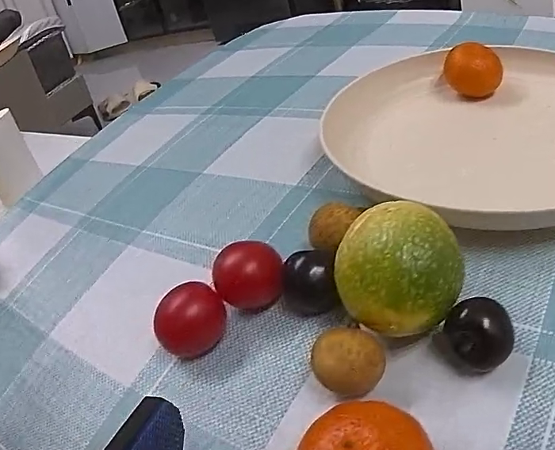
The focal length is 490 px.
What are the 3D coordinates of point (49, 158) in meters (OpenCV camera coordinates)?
(-0.418, -0.125, 0.811)

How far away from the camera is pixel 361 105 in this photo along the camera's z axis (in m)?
0.331

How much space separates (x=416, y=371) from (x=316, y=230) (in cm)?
8.3

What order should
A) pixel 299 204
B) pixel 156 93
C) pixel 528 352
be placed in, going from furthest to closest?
pixel 156 93 > pixel 299 204 > pixel 528 352

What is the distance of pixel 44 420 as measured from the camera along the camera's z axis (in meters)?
0.214

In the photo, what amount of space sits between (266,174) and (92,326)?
14.9 centimetres

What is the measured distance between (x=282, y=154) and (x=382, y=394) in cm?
20.5

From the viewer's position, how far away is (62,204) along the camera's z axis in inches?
15.27

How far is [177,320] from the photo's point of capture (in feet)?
0.668

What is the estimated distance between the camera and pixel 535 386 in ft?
0.515

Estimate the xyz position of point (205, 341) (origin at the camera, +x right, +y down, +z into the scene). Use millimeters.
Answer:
(-32, 49, 206)

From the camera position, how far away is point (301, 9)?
258.4cm

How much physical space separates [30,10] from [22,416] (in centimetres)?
416.6

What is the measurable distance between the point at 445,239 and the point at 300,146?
18.9cm

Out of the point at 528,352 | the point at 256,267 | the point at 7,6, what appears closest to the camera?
the point at 528,352

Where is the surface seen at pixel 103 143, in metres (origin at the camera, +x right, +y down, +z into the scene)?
(-0.178, -0.083, 0.466)

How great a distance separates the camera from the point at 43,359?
0.819ft

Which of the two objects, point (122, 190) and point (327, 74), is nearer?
point (122, 190)

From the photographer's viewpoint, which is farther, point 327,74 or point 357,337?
point 327,74

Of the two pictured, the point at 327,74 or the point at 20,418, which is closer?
the point at 20,418

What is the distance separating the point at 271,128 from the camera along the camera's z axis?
1.247 ft

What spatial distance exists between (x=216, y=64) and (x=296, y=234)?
36.3cm

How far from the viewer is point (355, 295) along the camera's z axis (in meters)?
0.175
